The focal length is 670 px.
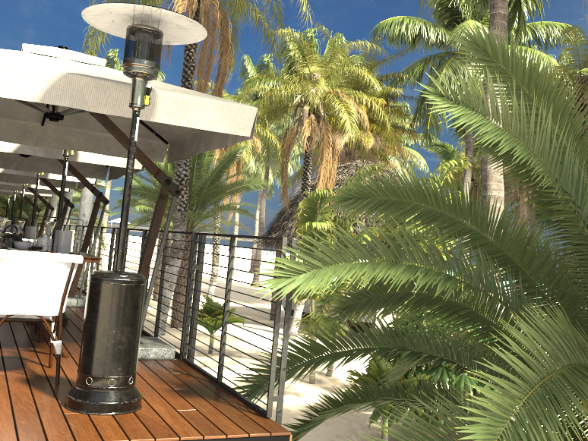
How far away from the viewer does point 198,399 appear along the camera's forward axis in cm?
406

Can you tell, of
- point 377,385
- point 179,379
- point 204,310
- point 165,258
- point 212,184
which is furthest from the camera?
point 212,184

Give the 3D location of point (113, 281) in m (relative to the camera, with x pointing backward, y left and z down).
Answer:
(-3.62, 0.95, 0.32)

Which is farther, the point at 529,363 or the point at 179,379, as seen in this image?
the point at 179,379

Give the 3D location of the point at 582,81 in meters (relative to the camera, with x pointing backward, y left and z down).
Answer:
(-19.32, -8.44, -4.07)

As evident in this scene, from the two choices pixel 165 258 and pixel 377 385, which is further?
pixel 165 258

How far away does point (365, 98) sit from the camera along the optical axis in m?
21.5

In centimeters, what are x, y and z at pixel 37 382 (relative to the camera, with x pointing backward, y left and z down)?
(-415, 154, 97)

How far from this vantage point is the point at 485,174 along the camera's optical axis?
37.0 feet

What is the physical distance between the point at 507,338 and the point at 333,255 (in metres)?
1.32

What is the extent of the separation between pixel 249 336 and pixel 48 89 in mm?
16542

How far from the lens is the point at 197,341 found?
60.0 ft

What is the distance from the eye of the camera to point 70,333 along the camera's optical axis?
616cm

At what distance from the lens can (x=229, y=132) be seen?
4510mm

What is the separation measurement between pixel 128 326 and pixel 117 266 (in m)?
0.34

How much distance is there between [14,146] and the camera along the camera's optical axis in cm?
708

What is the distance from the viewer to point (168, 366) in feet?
16.3

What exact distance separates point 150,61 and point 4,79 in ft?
2.99

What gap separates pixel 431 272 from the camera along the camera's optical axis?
3.84 m

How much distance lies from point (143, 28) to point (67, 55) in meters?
1.48

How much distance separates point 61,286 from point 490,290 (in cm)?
259

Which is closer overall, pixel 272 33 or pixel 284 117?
pixel 272 33

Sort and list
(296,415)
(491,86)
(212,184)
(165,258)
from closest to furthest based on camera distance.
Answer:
(491,86) < (165,258) < (296,415) < (212,184)
